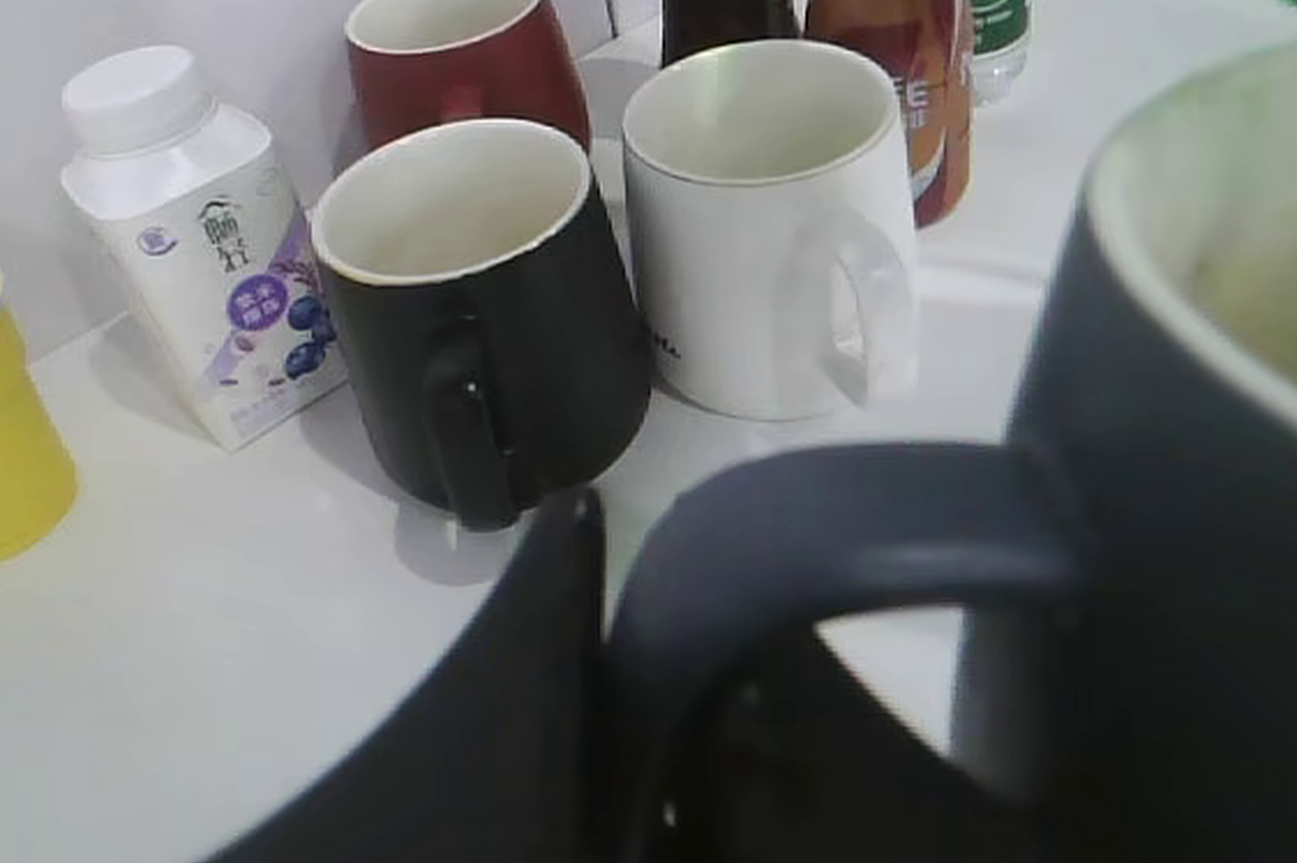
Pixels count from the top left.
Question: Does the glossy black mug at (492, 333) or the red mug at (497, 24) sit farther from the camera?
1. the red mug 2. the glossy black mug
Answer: 1.

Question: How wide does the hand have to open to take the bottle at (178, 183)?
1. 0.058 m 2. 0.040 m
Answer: 1.

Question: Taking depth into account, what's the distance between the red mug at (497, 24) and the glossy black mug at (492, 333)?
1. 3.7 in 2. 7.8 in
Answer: 2.

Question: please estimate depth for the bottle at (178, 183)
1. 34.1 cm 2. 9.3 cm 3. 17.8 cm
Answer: 1.

